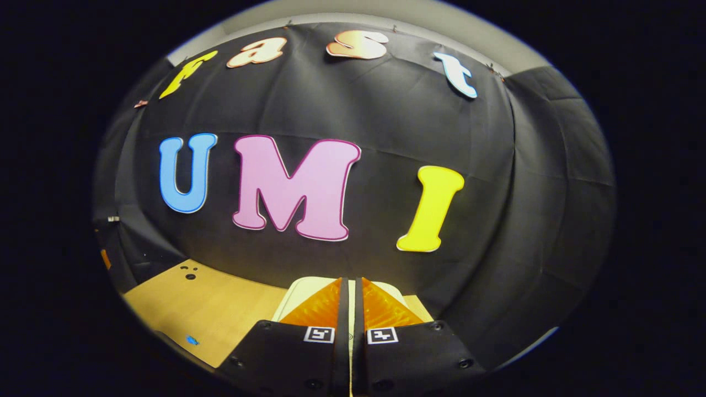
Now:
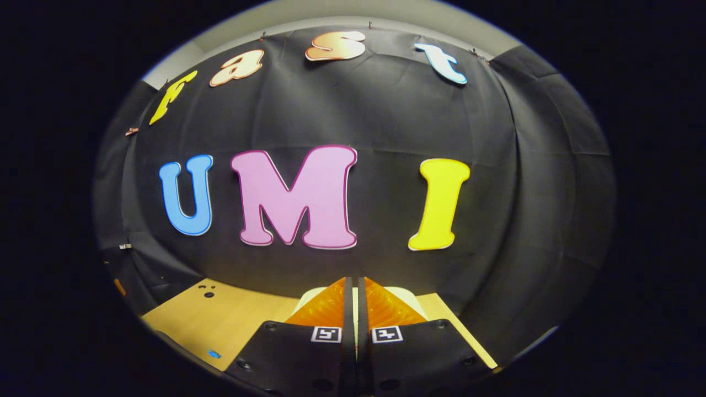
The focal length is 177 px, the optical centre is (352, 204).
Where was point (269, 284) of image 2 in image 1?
[254, 271]
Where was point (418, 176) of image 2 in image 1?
[415, 180]
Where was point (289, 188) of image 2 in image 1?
[290, 176]
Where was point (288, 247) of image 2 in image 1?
[279, 234]
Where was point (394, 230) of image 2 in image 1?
[385, 229]
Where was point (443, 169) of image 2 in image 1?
[439, 177]
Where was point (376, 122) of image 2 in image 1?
[384, 123]
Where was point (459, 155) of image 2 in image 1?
[457, 166]
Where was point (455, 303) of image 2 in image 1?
[434, 306]
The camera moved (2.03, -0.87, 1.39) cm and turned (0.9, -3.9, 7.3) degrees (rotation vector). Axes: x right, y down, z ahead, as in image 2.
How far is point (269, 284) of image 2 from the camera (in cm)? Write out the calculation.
In image 1: (254, 271)
Lens distortion: too large to triangulate
Depth by eye ≈ 55.7 cm
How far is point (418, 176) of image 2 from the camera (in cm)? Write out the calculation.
In image 1: (415, 180)
Lens distortion: small
Without the rotation = (415, 180) rotated by (-0.9, 3.9, -7.3) degrees = (425, 173)
Disparity in x = 425 - 418 = 7 px, too small to triangulate
Depth by eye ≈ 43.0 cm
